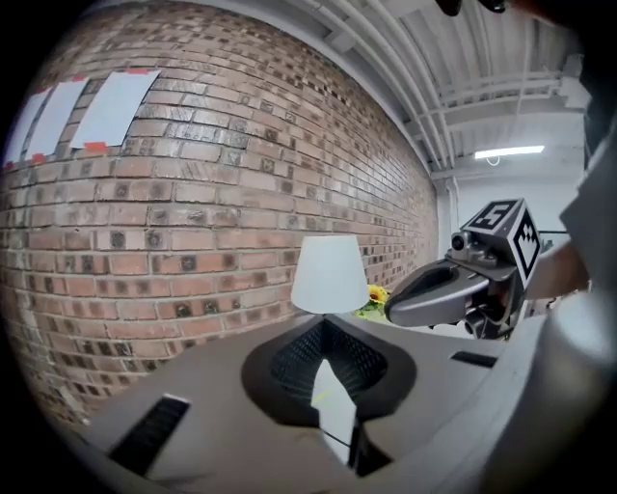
Prompt: What distance separates the spot at (406,171) from the camera?
Response: About 50.7 inches from the camera.

Prompt: What is the depth value of the spot at (450,275)?
Response: I'd say 5.3 inches.

Prompt: Of the spot at (200,288) and the spot at (309,115), which is a longer way from the camera?
Response: The farther one is the spot at (309,115).

Prompt: Camera distance of the spot at (276,161)?
Response: The spot at (276,161) sits about 17.3 inches away.

